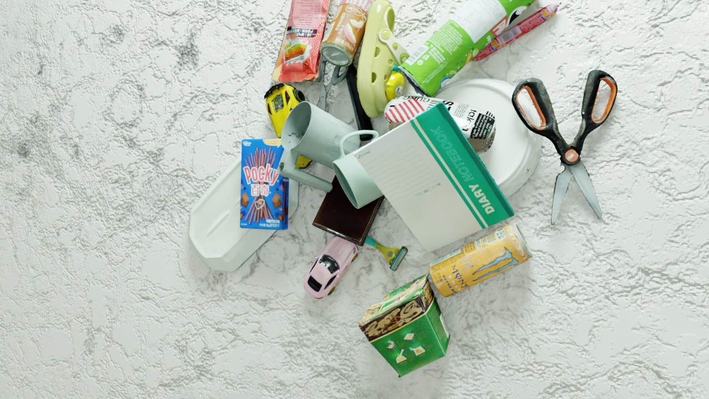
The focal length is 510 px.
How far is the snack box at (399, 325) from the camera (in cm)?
77.5
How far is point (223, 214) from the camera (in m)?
0.921
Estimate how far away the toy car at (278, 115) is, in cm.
89.3
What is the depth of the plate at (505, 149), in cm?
77.8
